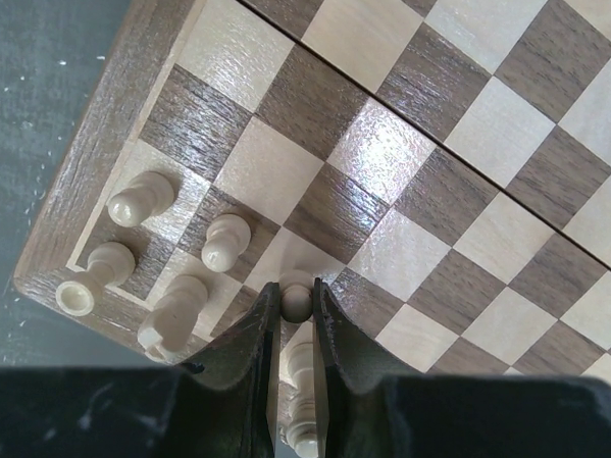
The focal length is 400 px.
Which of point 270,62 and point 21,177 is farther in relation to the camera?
point 21,177

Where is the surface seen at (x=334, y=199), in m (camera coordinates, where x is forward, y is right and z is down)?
(0.152, 0.011, -0.011)

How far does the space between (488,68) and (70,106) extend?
162 millimetres

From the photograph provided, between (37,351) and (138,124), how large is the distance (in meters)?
0.142

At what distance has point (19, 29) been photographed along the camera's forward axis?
0.510 ft

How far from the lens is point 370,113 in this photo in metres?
0.141

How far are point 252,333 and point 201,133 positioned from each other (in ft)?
0.265

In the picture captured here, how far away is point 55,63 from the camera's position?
0.160 meters

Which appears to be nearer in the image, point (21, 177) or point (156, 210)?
point (156, 210)

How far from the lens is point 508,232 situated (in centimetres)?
15.6

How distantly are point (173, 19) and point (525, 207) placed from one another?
143mm

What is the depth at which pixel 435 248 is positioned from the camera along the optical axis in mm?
158

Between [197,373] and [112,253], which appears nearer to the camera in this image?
[197,373]

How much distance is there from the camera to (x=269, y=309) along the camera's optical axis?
0.110 meters

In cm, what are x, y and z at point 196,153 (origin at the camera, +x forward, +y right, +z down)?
(14.6, -4.0, -2.7)

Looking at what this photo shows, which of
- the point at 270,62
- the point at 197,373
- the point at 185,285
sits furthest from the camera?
the point at 185,285

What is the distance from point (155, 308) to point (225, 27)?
3.88 inches

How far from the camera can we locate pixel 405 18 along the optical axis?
0.131m

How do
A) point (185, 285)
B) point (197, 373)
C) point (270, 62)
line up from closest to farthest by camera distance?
1. point (197, 373)
2. point (270, 62)
3. point (185, 285)

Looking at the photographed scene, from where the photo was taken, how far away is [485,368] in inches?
7.03

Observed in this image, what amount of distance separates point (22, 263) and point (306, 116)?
12.8cm

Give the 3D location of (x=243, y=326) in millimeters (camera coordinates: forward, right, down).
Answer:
(98, -15, 24)

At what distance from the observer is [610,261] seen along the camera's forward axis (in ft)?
0.527
